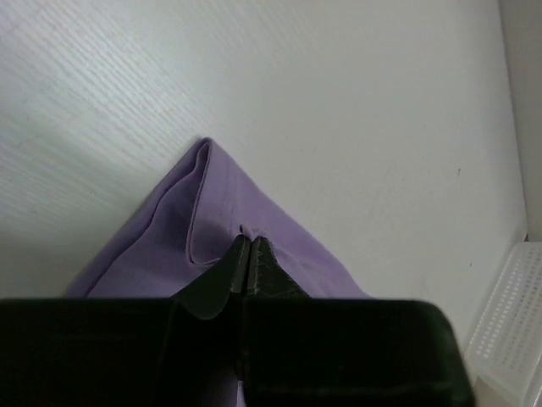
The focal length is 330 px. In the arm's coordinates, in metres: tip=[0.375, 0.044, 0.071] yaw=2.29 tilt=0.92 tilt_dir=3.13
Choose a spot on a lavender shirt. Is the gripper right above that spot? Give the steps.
Lavender shirt: at (203, 212)
Where the gripper would land: (193, 218)
Error right in the picture ≈ 0.007 m
Error up in the picture ≈ 0.002 m
Picture right, in the arm's axes = (cos(yaw), sin(yaw)) = (cos(2.29), sin(2.29)) = (-0.659, 0.752)
Picture up, in the arm's axes = (-sin(yaw), cos(yaw)) = (-0.752, -0.659)
Move = error right × picture right + error up × picture up = 0.007 × (-0.659, 0.752) + 0.002 × (-0.752, -0.659) = (-0.006, 0.004) m
New position = tip + move = (0.375, 0.044) + (-0.006, 0.004) = (0.369, 0.048) m
Length of the move = √((-0.006)² + 0.004²) = 0.007 m
Lined up (within 0.02 m)? 0.007 < 0.02, so yes
